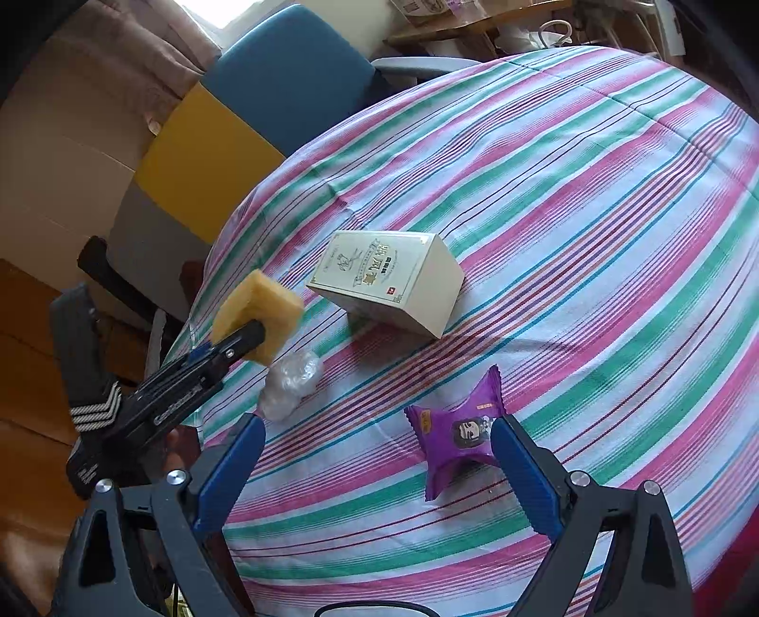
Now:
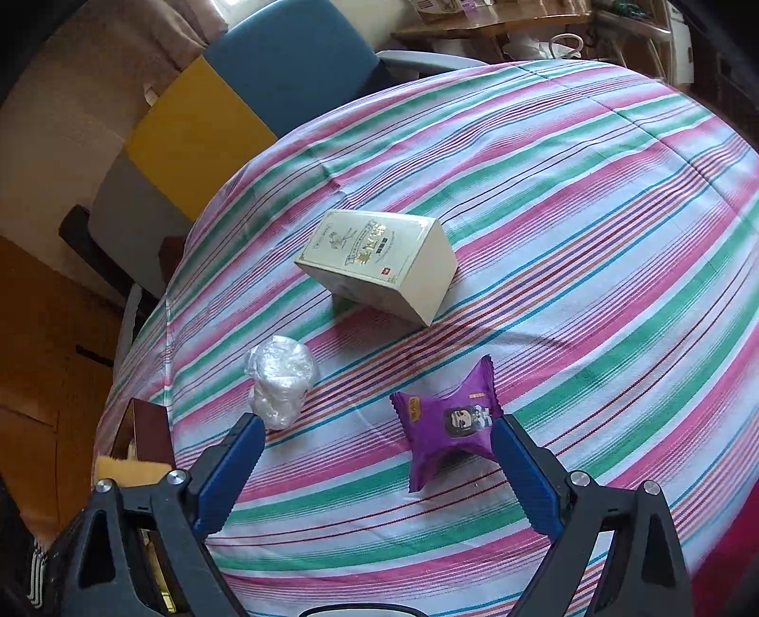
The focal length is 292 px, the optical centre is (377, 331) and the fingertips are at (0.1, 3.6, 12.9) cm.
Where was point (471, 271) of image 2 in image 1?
[478, 281]
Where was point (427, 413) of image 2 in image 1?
[438, 426]
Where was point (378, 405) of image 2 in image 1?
[395, 418]
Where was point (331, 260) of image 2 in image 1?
[340, 282]
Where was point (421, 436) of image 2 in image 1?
[433, 448]
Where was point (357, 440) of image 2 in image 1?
[377, 452]
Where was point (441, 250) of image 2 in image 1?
[444, 264]
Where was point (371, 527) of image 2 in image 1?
[392, 534]
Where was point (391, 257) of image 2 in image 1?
[395, 277]
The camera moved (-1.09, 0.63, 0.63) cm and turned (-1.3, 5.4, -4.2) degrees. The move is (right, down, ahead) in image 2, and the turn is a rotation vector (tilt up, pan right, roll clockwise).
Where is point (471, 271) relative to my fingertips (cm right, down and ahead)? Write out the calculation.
Same point in image 1: (478, 281)
Lens distortion: small
Corrected for the turn = (478, 281) rotated by (1.3, -5.4, 4.2) degrees = (452, 282)
Shift in x = 452 - 471 = -19 px
Pixels from centre = 452 - 377 = 75 px
Depth = (focal length × move right - pixels from centre × move ahead) / shift = (292 × (-1.09) - 75 × 0.63) / (-19) = (-318.28 - 47.25) / (-19) = -365.53 / (-19) = 19.2 cm
Right of the camera ≈ 6.5 cm
Down from the camera ≈ -4.1 cm
From the fingertips = (right, down, depth) - fingertips = (6.5, -4.1, 19.2) - (0.1, 3.6, 12.9) = (6.4, -7.7, 6.3) cm
Between the fingers? no
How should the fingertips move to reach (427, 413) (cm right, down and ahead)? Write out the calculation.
Same point in image 1: (438, 426)
Lens distortion: small
Corrected for the turn = (438, 426) rotated by (1.3, -5.4, 4.2) degrees = (403, 421)
Shift in x = 403 - 427 = -24 px
Pixels from centre = 403 - 377 = 26 px
Depth = (focal length × move right - pixels from centre × move ahead) / shift = (292 × (-1.09) - 26 × 0.63) / (-24) = (-318.28 - 16.38) / (-24) = -334.66 / (-24) = 13.9 cm
Right of the camera ≈ 2.5 cm
Down from the camera ≈ 4.1 cm
From the fingertips = (right, down, depth) - fingertips = (2.5, 4.1, 13.9) - (0.1, 3.6, 12.9) = (2.4, 0.5, 1.0) cm
Between the fingers? maybe
